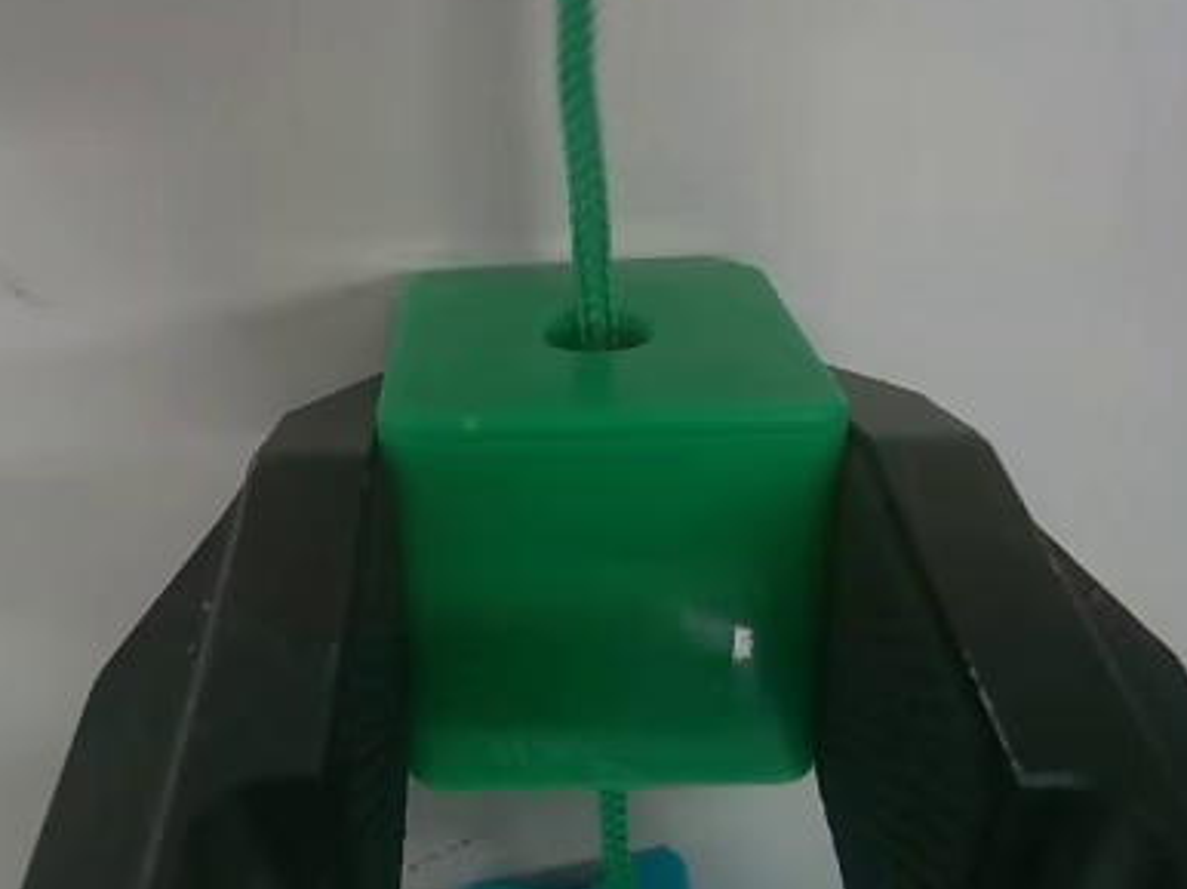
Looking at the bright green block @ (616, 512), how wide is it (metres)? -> Around 0.026 m, I'd say.
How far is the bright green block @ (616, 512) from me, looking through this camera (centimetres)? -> About 7.5 cm from the camera.
